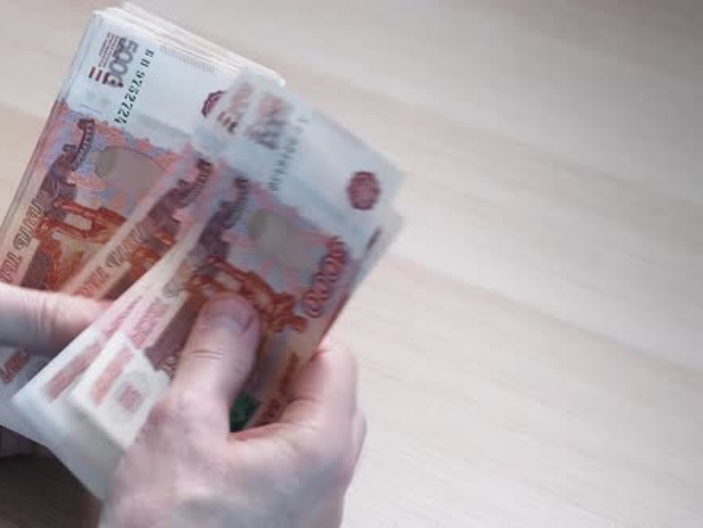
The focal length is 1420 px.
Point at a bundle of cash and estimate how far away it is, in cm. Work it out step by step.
Location: (207, 245)
Edge pixels: (51, 449), (347, 131)
Size in pixels = sqrt((347 - 51)^2 + (449 - 131)^2) = 434 px
Physical size ≈ 14.3 cm
Depth = focal length * physical size / size in pixels = 1420 * 14.3 / 434 = 46.8 cm
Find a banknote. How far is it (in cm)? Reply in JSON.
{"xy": [96, 170], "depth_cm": 50.4}
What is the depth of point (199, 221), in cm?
47.7
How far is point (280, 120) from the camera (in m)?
0.455
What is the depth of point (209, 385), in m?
0.440
